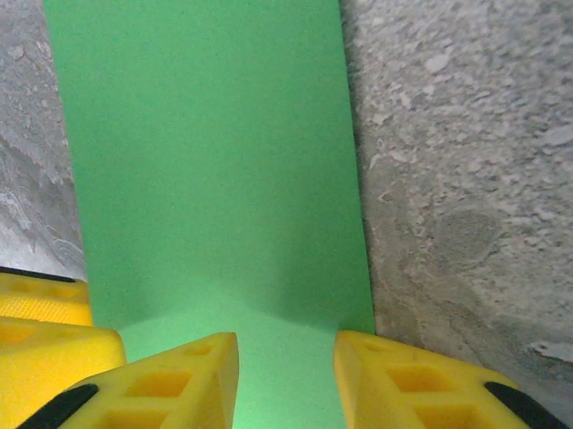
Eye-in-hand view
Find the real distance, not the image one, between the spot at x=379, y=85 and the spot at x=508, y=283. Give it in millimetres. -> About 45 mm.
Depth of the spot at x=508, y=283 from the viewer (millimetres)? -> About 65 mm.
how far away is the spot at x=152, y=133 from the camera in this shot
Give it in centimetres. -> About 10.7 cm.
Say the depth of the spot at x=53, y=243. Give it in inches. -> About 7.3 in.
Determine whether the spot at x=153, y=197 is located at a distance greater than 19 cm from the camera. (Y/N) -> N.
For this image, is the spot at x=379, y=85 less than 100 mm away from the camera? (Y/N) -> Y.
